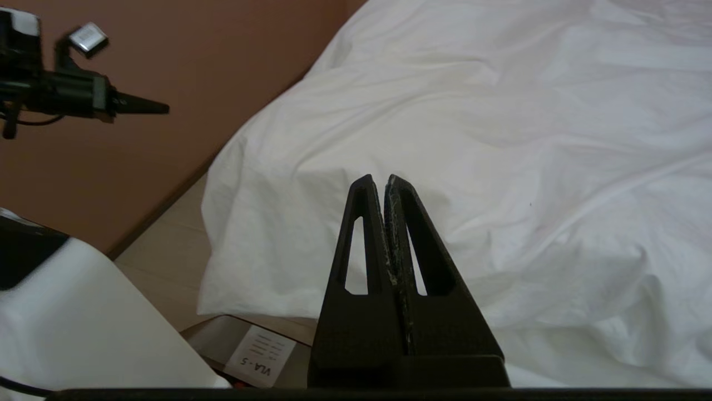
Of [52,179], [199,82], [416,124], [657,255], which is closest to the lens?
[657,255]

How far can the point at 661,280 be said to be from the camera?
320 mm

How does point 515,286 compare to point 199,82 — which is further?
point 199,82

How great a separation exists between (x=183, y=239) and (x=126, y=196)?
21.9 centimetres

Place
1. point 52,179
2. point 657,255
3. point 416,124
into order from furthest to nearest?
point 52,179 → point 416,124 → point 657,255

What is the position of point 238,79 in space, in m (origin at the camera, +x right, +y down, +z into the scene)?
(-0.484, -0.498, 1.452)

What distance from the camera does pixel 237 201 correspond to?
0.49 metres

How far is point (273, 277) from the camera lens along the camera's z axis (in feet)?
1.71

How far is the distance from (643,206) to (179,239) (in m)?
1.23

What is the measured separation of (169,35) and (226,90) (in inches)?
12.32

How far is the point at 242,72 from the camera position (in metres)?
1.46

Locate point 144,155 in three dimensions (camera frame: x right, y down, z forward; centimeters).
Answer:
(-67.5, -14.8, 112.5)

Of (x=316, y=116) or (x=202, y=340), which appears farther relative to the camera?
(x=202, y=340)

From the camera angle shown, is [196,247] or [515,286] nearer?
[515,286]

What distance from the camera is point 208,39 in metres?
1.26

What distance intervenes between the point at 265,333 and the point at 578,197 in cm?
83.8

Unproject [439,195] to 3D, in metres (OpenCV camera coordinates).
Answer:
(0.096, -0.009, 0.424)

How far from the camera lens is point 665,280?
1.051ft

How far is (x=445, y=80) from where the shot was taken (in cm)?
49.1

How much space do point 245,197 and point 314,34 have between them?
1691 millimetres

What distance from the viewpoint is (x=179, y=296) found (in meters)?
1.07

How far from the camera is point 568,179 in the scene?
38.5 centimetres

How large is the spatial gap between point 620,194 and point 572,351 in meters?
0.20
